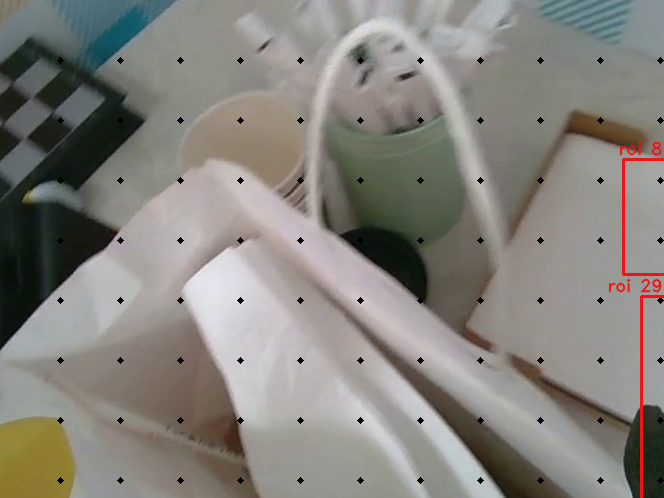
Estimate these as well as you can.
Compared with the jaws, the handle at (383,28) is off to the right.
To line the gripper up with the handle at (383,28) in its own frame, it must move 3.7 cm up.
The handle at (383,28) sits 30.0 cm from the camera.
